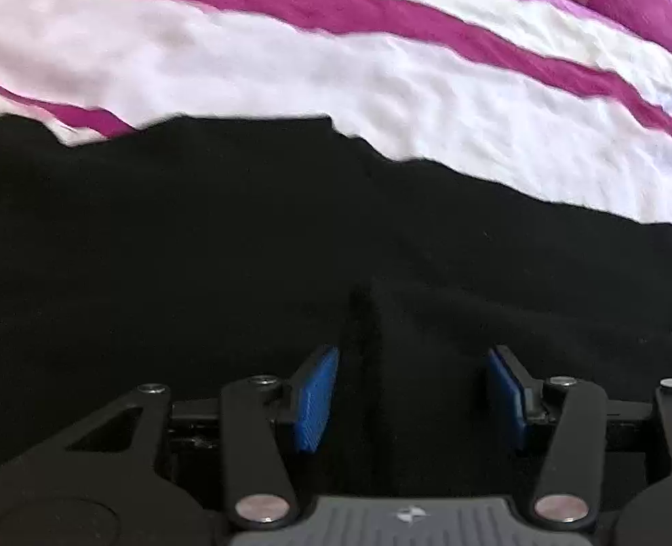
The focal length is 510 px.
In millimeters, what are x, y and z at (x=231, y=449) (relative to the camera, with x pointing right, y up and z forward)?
(-18, -29, 79)

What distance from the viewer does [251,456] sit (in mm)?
77

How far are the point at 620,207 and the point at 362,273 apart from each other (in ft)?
0.608

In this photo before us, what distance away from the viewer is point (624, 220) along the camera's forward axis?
260 mm

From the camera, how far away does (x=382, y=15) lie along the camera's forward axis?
1.425 ft

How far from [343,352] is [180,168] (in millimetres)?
109

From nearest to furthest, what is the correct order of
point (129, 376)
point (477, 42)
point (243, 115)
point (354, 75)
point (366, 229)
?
point (129, 376) → point (366, 229) → point (243, 115) → point (354, 75) → point (477, 42)

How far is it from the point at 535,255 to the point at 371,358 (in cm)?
10.9

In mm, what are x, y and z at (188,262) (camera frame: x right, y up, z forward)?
(-52, 3, 173)

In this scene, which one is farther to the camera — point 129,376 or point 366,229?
point 366,229

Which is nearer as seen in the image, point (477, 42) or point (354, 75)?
point (354, 75)

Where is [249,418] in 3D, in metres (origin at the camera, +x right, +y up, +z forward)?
(-0.016, -0.026, 0.089)

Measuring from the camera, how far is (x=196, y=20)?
322 mm

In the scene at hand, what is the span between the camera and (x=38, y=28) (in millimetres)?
279

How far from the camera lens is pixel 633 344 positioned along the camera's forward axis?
0.576 feet

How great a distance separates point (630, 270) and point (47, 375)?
0.253m

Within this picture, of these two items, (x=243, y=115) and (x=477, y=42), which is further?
(x=477, y=42)

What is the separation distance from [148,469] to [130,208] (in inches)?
5.34

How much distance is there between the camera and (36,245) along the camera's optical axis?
6.05 inches

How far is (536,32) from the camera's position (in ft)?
1.766

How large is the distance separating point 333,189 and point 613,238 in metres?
0.153

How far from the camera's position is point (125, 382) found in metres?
0.126

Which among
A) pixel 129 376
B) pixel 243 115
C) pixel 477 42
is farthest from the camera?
pixel 477 42
